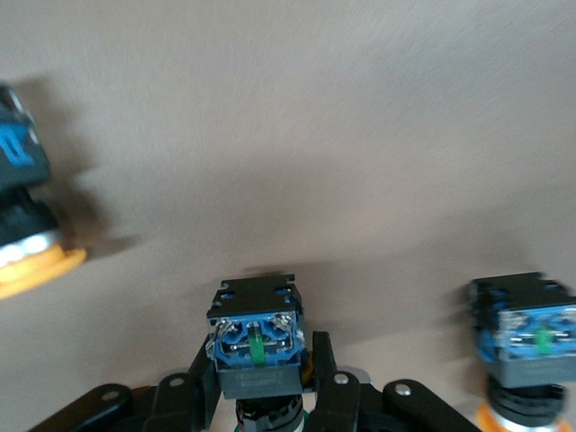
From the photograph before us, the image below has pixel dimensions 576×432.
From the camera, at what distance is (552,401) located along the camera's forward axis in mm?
154

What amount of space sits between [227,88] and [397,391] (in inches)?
4.86

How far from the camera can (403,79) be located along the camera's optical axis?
5.37 inches

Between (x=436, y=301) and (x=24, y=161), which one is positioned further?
(x=436, y=301)

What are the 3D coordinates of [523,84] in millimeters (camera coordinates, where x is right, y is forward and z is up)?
(92, 137, 54)

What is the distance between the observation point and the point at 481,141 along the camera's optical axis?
0.472ft

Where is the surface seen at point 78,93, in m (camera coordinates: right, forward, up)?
(-0.084, 0.138, 0.050)

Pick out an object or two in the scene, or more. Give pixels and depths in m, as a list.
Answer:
- button (256, 346): 0.135 m

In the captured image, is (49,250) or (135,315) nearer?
(49,250)

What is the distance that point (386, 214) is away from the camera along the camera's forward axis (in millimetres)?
153

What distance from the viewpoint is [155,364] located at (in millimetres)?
177

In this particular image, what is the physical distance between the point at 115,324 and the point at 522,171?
200 millimetres

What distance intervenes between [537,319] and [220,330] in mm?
129

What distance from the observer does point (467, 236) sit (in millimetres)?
157

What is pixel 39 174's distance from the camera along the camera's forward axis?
0.457 ft

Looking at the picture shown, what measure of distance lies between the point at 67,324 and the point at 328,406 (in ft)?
0.463

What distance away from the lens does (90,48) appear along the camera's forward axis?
0.133m
